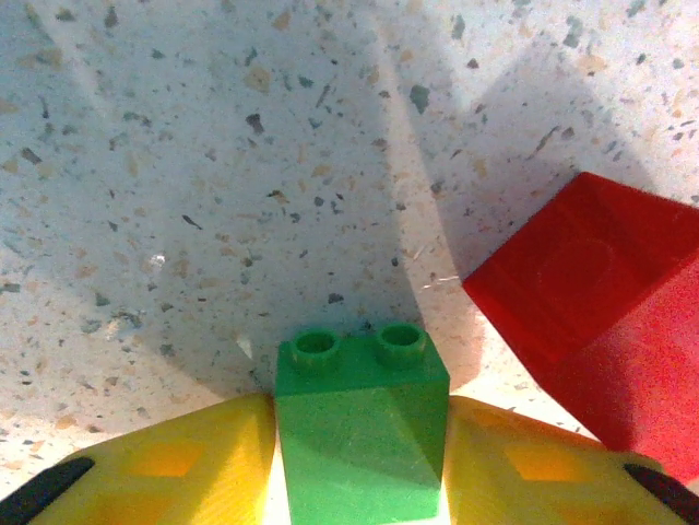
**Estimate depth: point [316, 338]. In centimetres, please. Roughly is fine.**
8 cm

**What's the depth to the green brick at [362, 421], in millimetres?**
77 mm

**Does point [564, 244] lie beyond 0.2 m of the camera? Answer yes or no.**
No

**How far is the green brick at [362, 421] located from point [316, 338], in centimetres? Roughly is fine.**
2 cm

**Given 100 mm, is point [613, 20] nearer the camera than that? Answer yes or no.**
Yes

